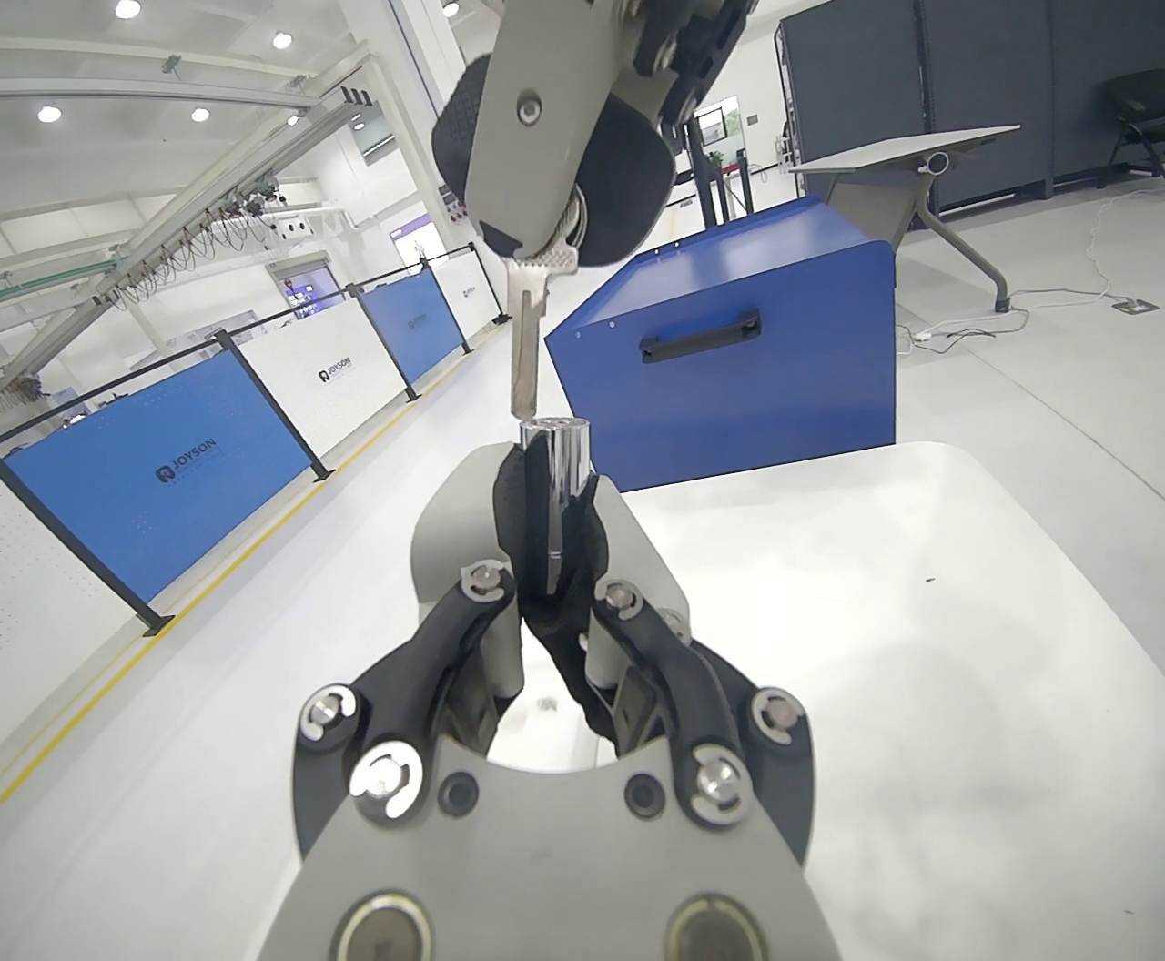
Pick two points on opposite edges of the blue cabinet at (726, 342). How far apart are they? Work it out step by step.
Actual size: about 40.3 cm
Opposite edges: (558, 374), (894, 312)
Apparent size = sqrt((894 - 558)^2 + (374 - 312)^2) = 342 px
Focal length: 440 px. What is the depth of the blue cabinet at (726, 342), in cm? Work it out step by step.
Distance from the camera = focal length * actual size / apparent size = 440 * 40.3 / 342 = 51.8 cm
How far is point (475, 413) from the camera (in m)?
3.31
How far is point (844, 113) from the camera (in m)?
2.83
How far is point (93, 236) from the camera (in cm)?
436.9
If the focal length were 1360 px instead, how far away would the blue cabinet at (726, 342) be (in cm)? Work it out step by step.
Distance from the camera = focal length * actual size / apparent size = 1360 * 40.3 / 342 = 160.3 cm
